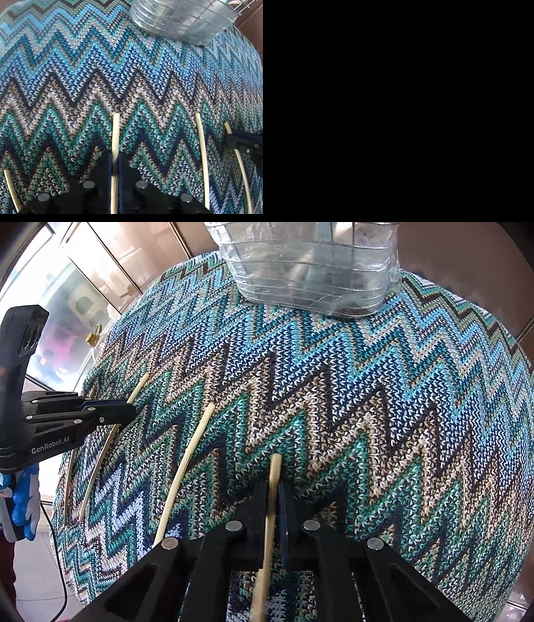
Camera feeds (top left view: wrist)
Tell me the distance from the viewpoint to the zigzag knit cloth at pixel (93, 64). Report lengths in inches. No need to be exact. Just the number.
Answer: 5
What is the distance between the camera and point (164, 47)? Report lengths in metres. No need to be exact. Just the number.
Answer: 0.17
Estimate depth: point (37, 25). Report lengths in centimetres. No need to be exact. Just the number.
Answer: 13
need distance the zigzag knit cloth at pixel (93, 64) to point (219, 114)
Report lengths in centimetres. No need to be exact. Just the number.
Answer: 16
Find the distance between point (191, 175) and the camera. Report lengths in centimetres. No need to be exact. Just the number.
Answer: 13
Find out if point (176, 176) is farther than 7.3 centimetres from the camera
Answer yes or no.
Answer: yes
